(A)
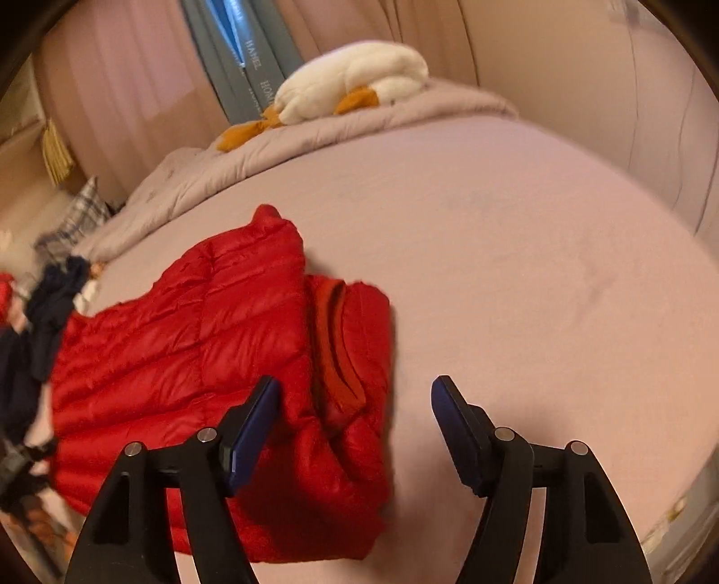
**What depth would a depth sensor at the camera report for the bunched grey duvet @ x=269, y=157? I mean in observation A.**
24.4 inches

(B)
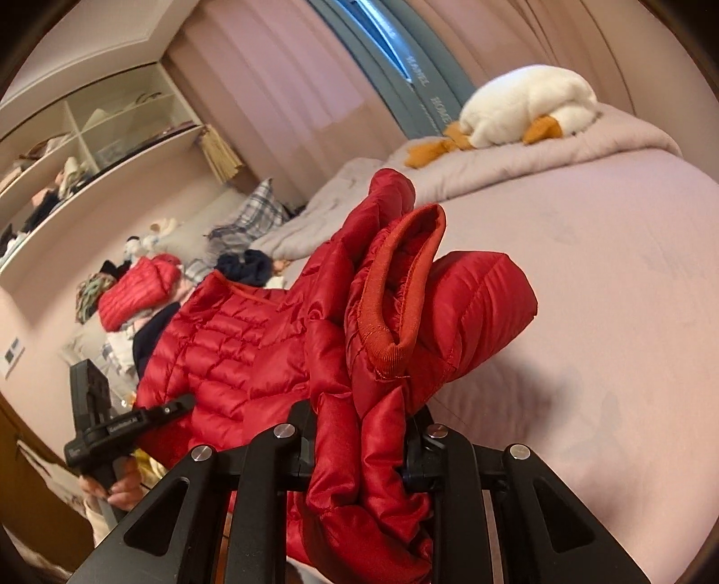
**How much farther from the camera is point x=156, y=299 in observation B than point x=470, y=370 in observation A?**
25.7 inches

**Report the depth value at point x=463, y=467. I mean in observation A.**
2.9 inches

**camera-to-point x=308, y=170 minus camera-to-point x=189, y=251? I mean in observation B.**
12.8 inches

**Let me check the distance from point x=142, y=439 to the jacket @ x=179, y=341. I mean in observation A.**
2.7 inches

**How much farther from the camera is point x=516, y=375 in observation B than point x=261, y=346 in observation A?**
4.5 inches

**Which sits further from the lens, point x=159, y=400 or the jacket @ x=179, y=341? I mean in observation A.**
the jacket @ x=179, y=341

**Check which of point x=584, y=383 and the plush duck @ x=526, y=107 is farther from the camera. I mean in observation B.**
the plush duck @ x=526, y=107

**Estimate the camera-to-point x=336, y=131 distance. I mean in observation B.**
52.5 inches

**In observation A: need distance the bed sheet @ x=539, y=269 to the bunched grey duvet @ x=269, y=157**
26.4 inches

